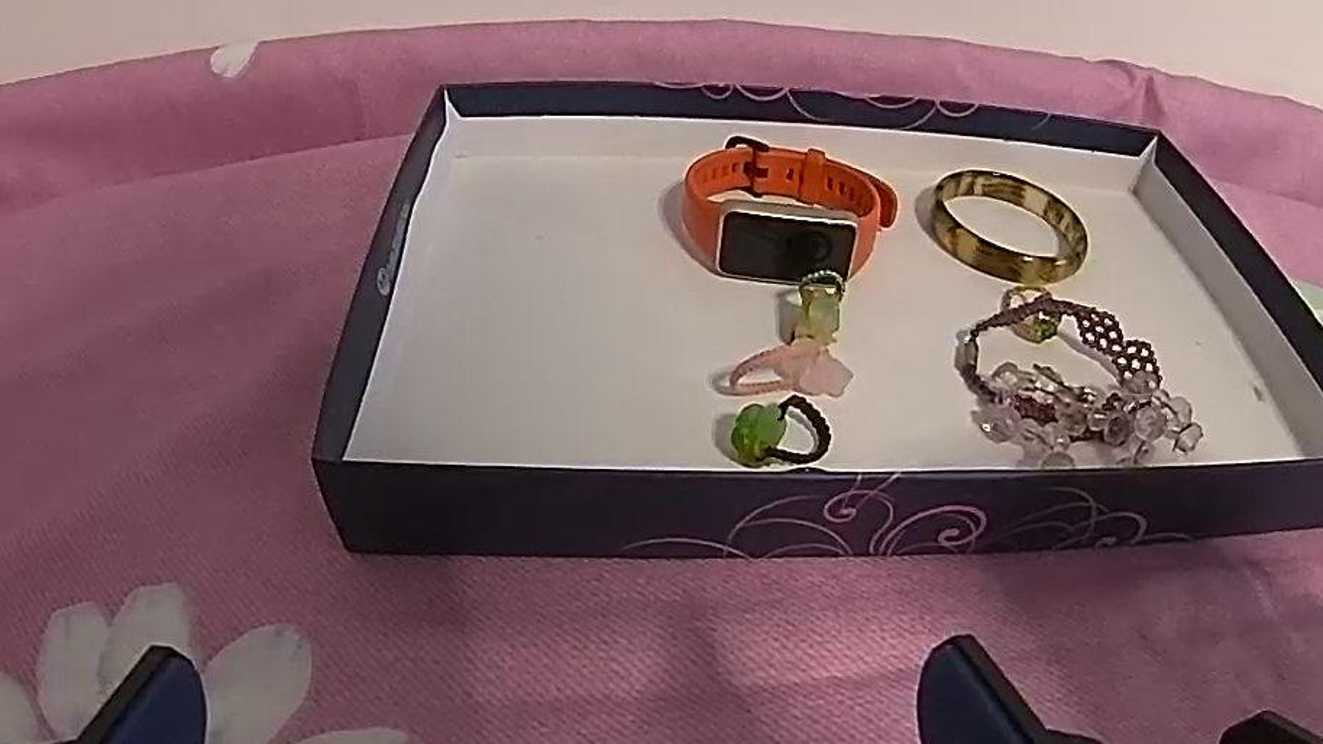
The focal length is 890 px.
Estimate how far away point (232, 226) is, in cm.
30.9
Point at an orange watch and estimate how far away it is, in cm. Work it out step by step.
Position in the image: (763, 246)
Opposite edges: (683, 197), (877, 232)
Span in pixels = sqrt((877 - 683)**2 + (232 - 197)**2) = 197 px
True span ~ 6.1 cm
Depth = focal length * true span / span in pixels = 890 * 6.1 / 197 = 27.6 cm
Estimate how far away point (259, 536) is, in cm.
20.7
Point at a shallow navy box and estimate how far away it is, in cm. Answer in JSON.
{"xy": [537, 337], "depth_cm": 25.4}
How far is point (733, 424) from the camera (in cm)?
22.8
